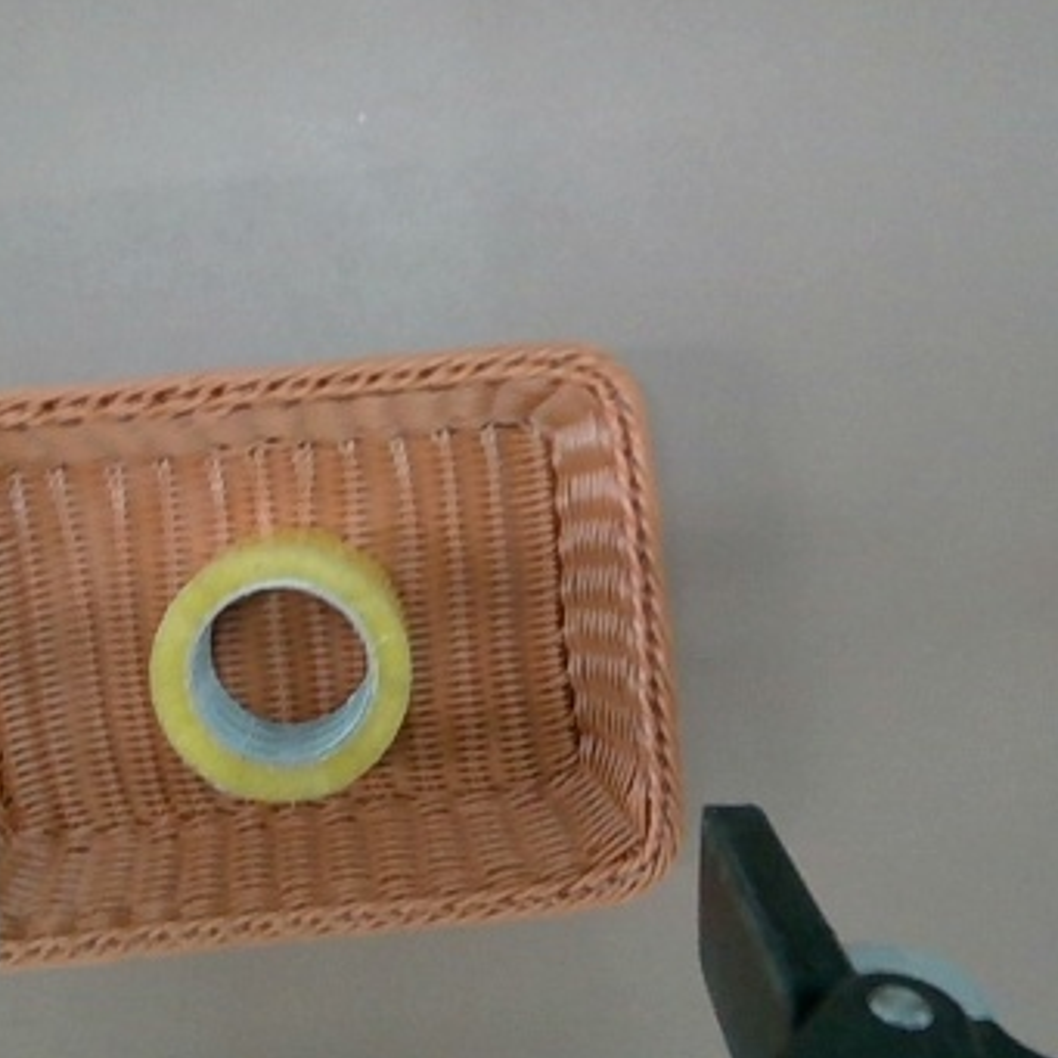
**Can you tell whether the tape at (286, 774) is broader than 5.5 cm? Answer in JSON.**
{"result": true}

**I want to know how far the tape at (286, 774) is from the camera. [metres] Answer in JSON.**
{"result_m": 0.523}

